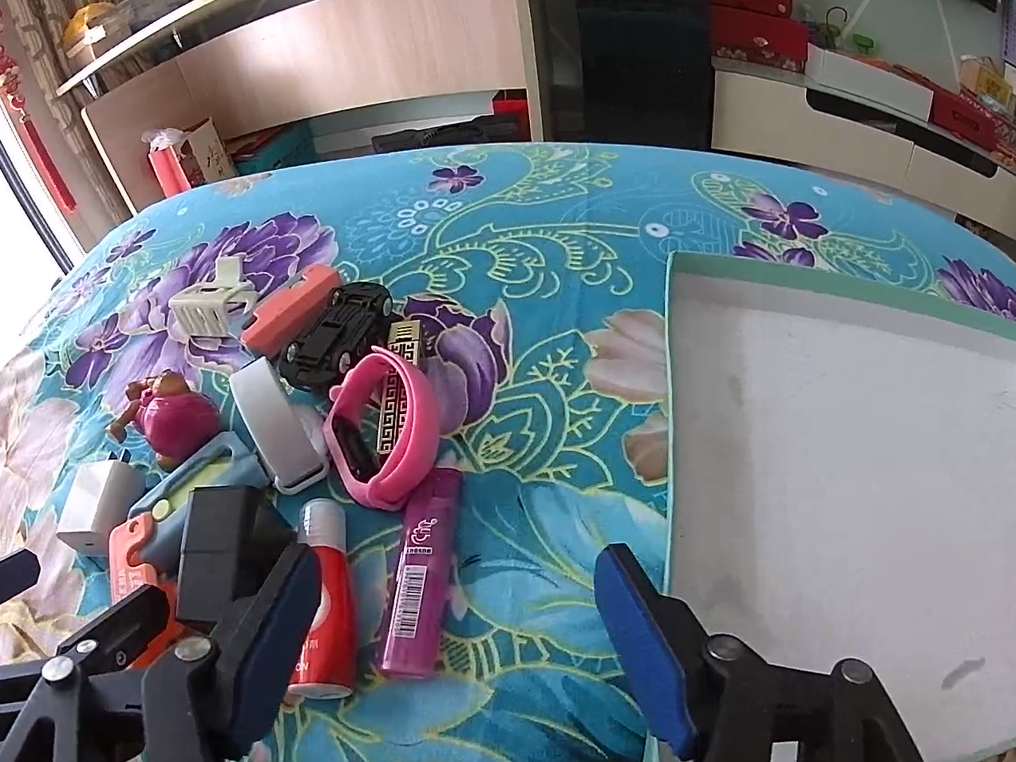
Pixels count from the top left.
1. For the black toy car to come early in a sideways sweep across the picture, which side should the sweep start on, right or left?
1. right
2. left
2. left
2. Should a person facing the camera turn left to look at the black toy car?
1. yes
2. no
2. no
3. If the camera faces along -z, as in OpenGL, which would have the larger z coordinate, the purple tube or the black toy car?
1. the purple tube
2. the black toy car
1. the purple tube
